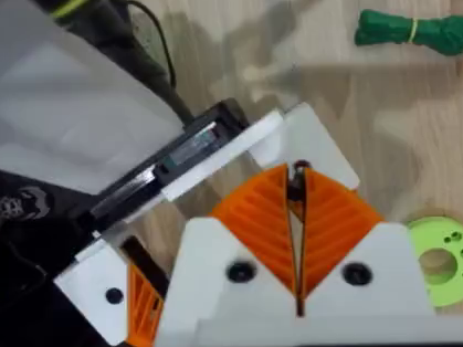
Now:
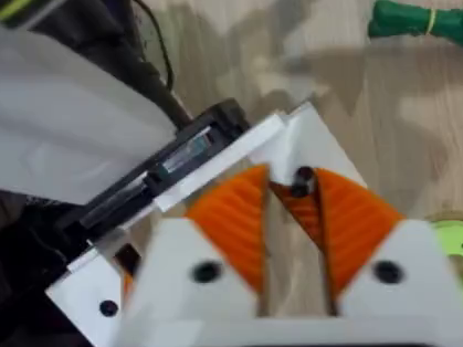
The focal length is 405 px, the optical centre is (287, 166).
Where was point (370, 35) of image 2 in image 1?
[357, 43]
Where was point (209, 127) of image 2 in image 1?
[214, 123]
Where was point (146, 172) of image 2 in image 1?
[155, 164]
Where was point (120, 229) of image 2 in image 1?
[125, 222]
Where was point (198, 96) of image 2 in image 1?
[193, 100]
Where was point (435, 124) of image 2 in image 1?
[418, 125]
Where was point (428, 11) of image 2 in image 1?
[410, 20]
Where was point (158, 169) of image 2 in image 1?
[166, 161]
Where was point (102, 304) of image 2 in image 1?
[108, 292]
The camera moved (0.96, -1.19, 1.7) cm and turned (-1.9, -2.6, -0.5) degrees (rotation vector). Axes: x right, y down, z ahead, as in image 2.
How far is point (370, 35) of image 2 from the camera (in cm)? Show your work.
Same point in image 1: (357, 43)
Lens distortion: small
Without the rotation = (357, 43) rotated by (1.9, 2.6, 0.5) degrees = (378, 28)
Disparity in x = 378 - 370 = 8 px, too small to triangulate
Depth by eye ≈ 33.4 cm
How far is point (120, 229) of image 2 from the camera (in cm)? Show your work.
Same point in image 1: (125, 222)
Lens distortion: small
Without the rotation = (125, 222) rotated by (1.9, 2.6, 0.5) degrees = (146, 206)
Disparity in x = 146 - 120 = 26 px
Pixels from centre = 146 - 287 = -141 px
Depth = (focal length * move right - pixels from centre * move ahead) / disparity = (405 * 0.96 - (-141) * 1.7) / 26 = (388.8 - (-239.7)) / 26 = 628.5 / 26 = 24.2 cm
